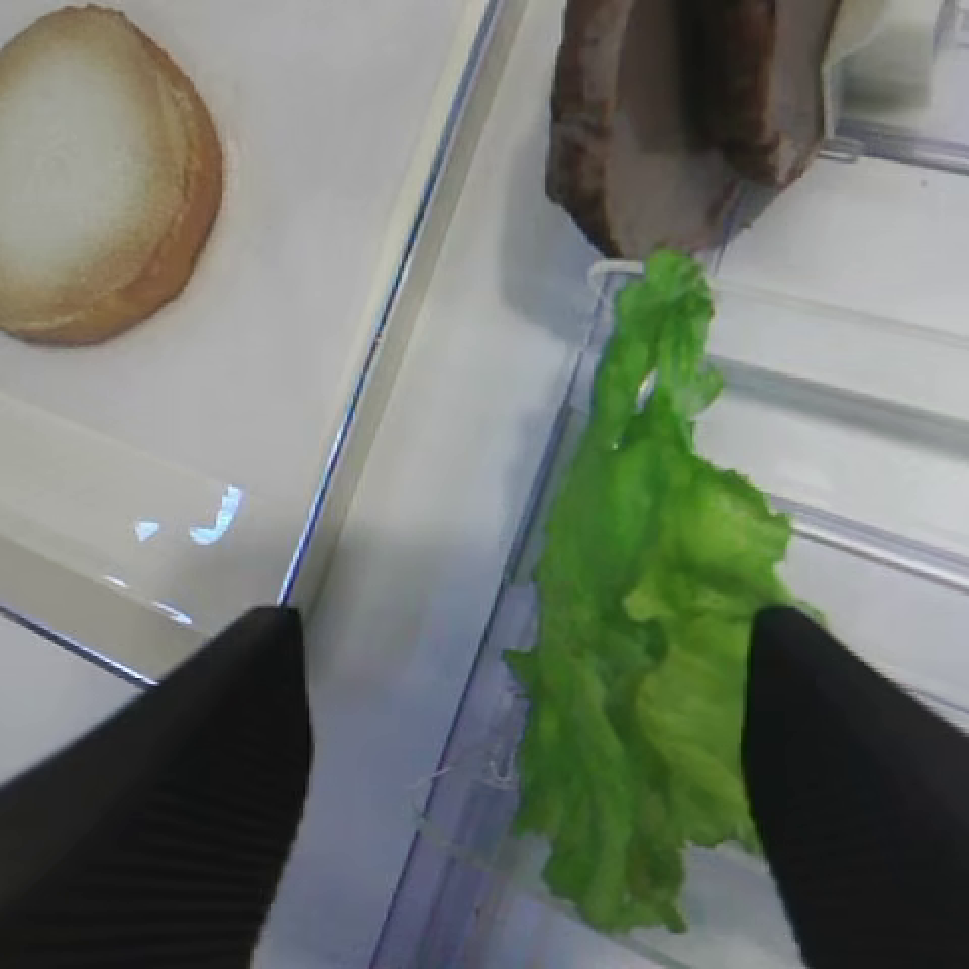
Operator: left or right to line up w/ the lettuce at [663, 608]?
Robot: Looks like right.
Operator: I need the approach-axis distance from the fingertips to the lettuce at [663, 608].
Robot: 2.5 centimetres more.
